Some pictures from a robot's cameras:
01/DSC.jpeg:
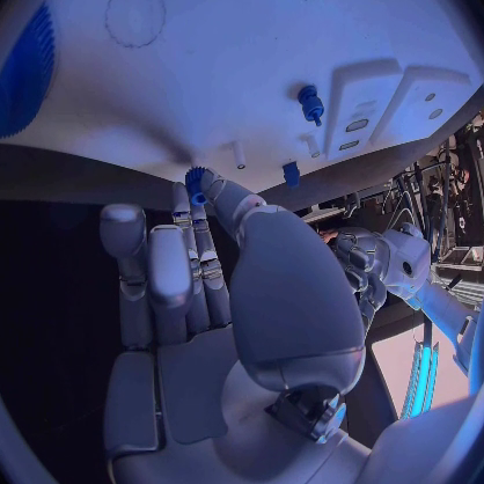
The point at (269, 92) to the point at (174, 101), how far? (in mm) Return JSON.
{"result_mm": 58}
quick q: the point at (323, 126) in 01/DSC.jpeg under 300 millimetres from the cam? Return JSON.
{"result": true}
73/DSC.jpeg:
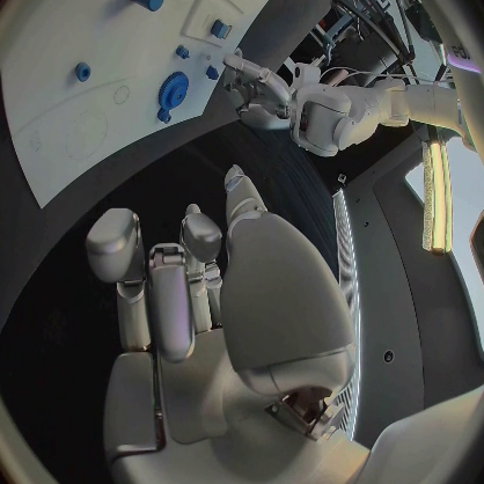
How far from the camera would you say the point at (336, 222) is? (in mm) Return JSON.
{"result_mm": 2192}
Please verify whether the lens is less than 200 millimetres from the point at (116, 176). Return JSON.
{"result": false}
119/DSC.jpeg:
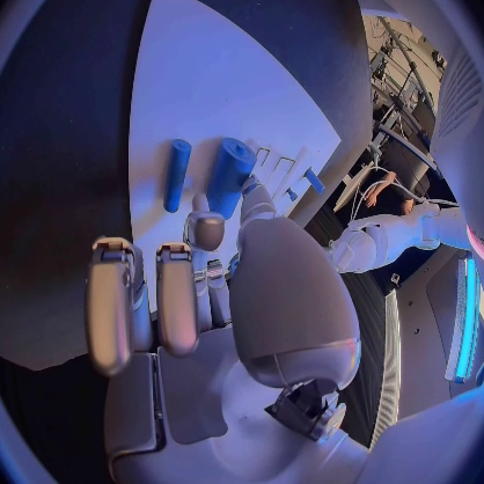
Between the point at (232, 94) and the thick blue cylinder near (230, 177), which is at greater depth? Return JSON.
{"result": "thick blue cylinder near (230, 177)"}
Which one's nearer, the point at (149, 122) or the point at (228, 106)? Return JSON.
{"result": "point at (149, 122)"}
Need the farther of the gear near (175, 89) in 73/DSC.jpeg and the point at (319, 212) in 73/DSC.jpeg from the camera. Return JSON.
{"result": "point at (319, 212) in 73/DSC.jpeg"}
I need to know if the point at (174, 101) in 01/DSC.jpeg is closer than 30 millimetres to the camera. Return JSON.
{"result": false}
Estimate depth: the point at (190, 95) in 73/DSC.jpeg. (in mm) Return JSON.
{"result_mm": 264}
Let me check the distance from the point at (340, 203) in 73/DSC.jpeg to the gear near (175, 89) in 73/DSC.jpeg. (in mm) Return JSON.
{"result_mm": 2831}
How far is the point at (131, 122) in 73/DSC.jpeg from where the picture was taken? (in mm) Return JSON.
{"result_mm": 183}
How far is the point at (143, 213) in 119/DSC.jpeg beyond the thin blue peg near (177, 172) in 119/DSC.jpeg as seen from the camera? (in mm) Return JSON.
{"result_mm": 20}
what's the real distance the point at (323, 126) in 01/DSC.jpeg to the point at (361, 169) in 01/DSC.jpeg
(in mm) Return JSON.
{"result_mm": 237}
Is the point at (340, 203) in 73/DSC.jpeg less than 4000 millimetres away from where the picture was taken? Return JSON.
{"result": true}
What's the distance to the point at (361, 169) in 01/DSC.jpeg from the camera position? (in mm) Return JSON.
{"result_mm": 267}
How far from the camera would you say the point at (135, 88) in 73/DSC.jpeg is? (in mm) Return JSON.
{"result_mm": 145}
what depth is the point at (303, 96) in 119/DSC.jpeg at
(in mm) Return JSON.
{"result_mm": 139}
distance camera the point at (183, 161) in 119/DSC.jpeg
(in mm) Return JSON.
{"result_mm": 99}
